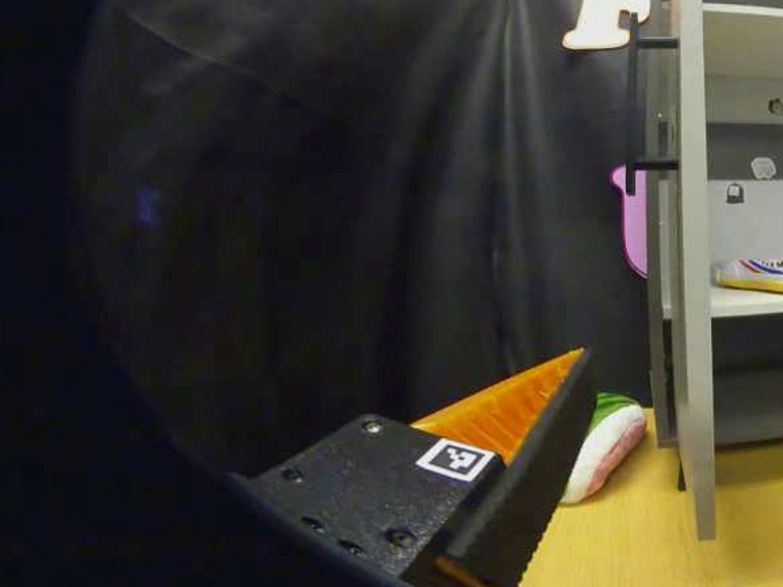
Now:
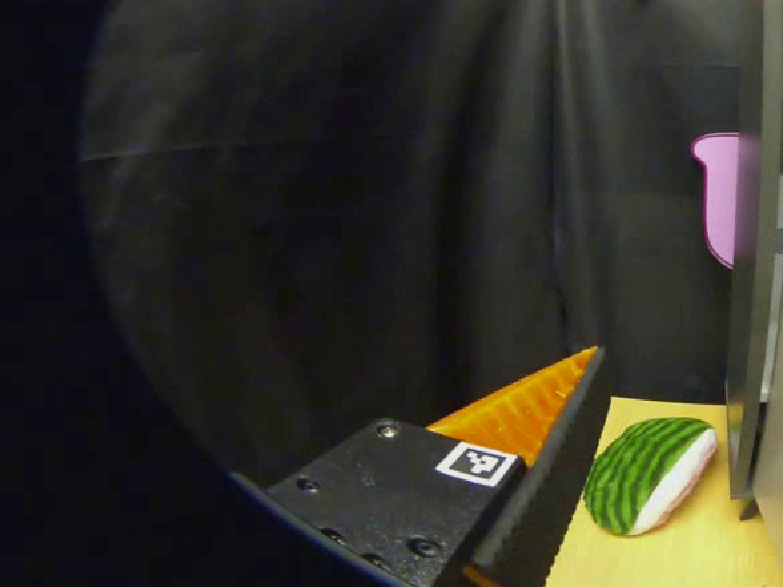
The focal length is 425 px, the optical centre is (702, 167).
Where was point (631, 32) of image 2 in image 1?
[563, 87]
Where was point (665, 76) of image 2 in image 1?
[589, 119]
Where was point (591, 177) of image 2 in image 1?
[527, 204]
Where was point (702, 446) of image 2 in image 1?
[626, 418]
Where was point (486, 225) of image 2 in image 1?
[437, 231]
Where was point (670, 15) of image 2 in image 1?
[595, 72]
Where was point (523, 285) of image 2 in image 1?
[465, 294]
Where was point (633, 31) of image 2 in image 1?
[564, 86]
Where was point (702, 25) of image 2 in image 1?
[619, 80]
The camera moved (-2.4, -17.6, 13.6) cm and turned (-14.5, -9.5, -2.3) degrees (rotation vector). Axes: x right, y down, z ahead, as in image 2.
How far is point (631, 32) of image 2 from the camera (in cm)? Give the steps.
Same point in image 1: (563, 87)
Lens distortion: too large to triangulate
Depth: about 78.1 cm
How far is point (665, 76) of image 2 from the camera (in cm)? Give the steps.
Same point in image 1: (589, 119)
Lens distortion: too large to triangulate
Depth: about 77.9 cm
